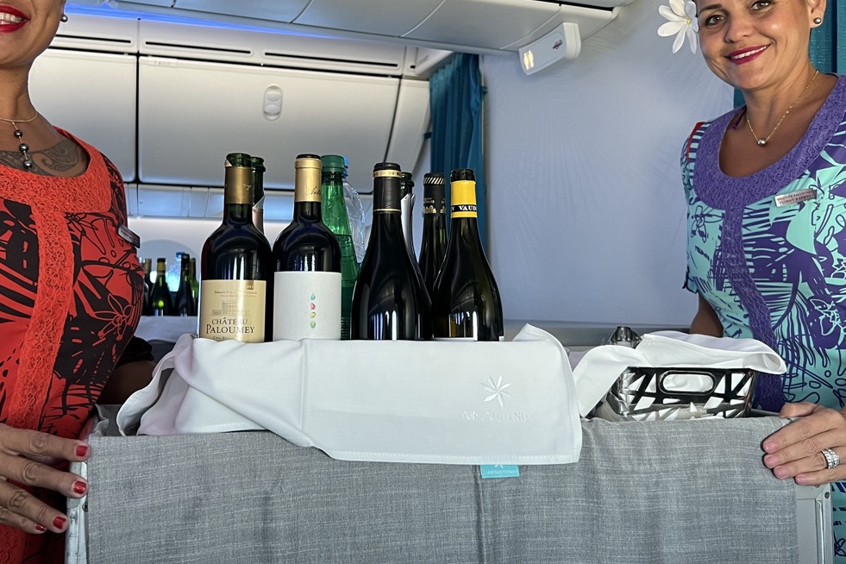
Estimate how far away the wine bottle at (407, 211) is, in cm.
89.1
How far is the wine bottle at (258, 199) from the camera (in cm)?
80.7
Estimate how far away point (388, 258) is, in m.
0.803
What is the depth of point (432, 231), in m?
0.947
